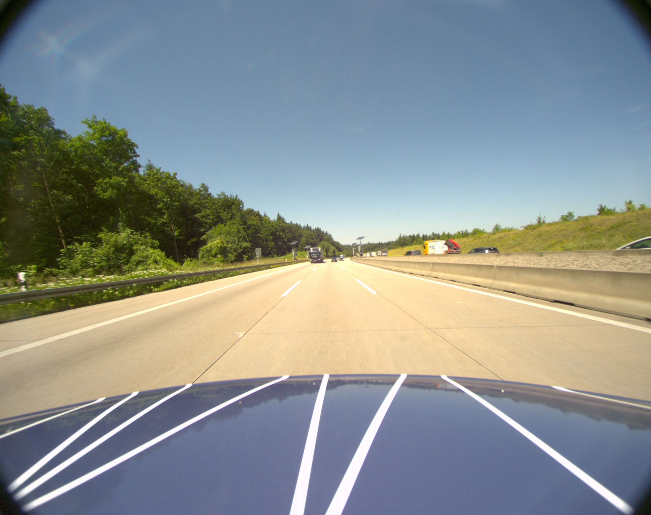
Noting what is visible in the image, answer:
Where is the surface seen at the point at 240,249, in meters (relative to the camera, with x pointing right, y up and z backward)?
(-16.04, 2.00, -42.60)

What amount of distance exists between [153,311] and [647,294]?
42.8 feet

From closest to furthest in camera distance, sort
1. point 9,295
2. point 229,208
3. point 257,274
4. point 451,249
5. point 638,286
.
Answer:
point 638,286 → point 9,295 → point 257,274 → point 451,249 → point 229,208

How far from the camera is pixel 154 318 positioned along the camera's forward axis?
6744 mm

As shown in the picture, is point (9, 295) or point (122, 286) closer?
point (9, 295)

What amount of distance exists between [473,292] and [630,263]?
4541 millimetres

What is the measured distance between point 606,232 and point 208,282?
148 feet

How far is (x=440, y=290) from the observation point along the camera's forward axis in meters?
10.5

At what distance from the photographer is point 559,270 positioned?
8.27 metres

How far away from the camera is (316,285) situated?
519 inches

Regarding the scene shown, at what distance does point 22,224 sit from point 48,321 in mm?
28105

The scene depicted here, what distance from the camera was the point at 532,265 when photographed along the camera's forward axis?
32.4 feet

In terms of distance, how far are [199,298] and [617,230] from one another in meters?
44.5

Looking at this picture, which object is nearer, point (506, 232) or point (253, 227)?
point (506, 232)

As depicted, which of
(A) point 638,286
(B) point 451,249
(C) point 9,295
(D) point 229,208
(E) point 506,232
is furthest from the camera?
(D) point 229,208

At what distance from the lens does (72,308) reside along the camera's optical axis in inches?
308

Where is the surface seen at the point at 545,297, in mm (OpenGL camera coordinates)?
(6841, -1184, -7164)

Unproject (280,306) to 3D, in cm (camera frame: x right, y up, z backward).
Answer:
(-158, -159, -781)

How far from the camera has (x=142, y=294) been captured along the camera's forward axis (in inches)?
427

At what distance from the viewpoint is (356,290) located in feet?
36.2

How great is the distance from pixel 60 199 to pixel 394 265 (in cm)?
3733

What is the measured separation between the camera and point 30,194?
2865 cm

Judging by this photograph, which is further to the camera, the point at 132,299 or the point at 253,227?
the point at 253,227
